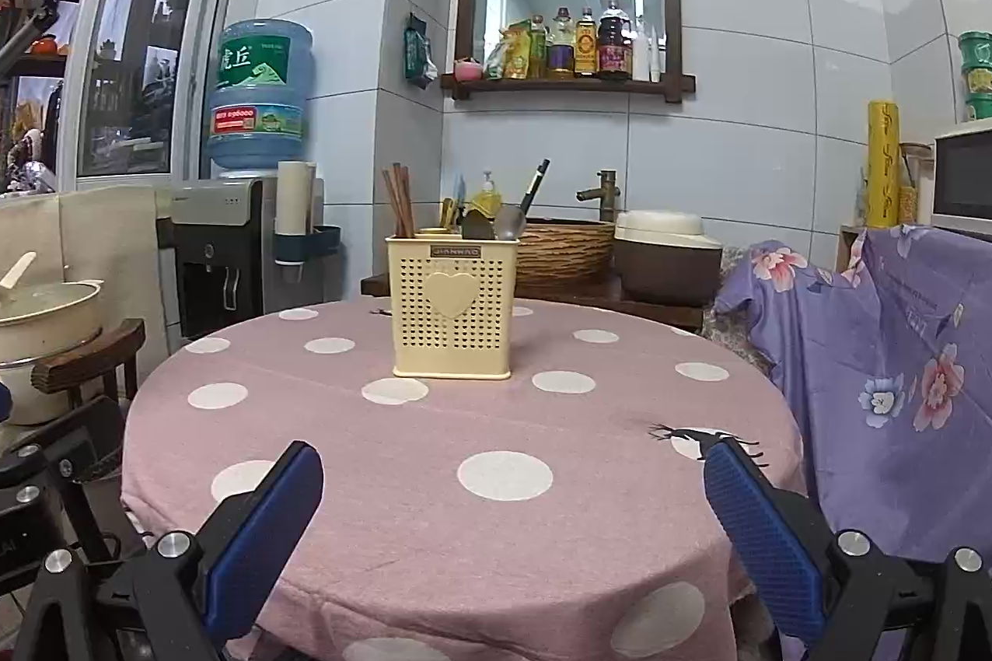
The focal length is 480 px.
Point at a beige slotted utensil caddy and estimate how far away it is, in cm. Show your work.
Position in the image: (453, 287)
Edges: (391, 304), (512, 309)
Size in pixels = √((512 − 391)² + (309 − 304)²) = 121 px
True size ≈ 13.0 cm
Distance = focal length × true size ÷ size in pixels = 480 × 13.0 ÷ 121 = 51.6 cm
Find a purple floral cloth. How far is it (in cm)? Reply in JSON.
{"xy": [915, 403], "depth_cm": 64.4}
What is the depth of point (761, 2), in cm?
110.7
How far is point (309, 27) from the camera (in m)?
1.09
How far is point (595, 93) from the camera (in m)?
1.32
